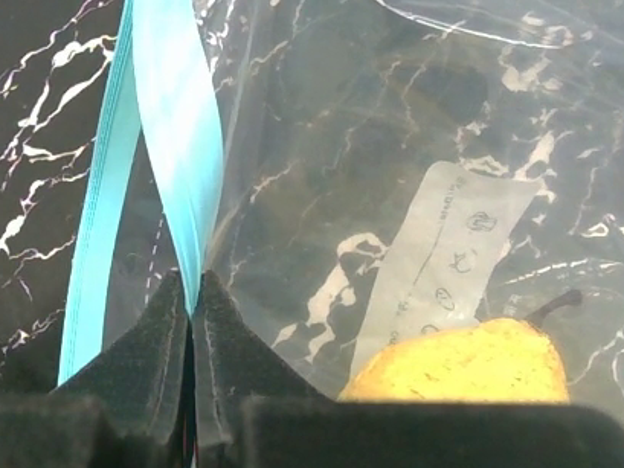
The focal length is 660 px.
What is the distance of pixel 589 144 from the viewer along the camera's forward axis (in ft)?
1.03

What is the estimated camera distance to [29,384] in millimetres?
329

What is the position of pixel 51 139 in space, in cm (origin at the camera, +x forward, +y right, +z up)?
(36.7, -15.3, 5.5)

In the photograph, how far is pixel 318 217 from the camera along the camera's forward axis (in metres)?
0.33

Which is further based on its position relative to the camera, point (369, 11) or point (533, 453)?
point (369, 11)

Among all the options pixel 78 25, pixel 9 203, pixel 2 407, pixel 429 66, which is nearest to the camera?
pixel 2 407

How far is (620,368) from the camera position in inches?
11.17

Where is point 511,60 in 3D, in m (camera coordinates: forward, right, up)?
(0.327, 0.092, 0.082)

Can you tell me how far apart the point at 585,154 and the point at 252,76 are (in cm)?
16.1

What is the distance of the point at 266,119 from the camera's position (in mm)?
339

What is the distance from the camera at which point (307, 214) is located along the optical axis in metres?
0.33

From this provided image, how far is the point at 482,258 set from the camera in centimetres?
31.4

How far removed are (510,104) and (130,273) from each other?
20.1cm

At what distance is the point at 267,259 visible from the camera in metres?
0.32

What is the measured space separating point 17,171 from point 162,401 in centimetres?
33.2

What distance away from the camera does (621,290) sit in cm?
29.2

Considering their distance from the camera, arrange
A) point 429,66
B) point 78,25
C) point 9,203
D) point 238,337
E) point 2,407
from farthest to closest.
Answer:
point 78,25
point 9,203
point 429,66
point 238,337
point 2,407

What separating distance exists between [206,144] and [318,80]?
22.0cm

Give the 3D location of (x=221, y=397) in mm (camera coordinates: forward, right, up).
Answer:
(80, -11, -20)

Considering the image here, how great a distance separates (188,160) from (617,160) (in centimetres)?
23.8

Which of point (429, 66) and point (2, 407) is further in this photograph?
point (429, 66)

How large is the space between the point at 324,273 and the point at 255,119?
87mm

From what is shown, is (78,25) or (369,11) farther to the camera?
(78,25)
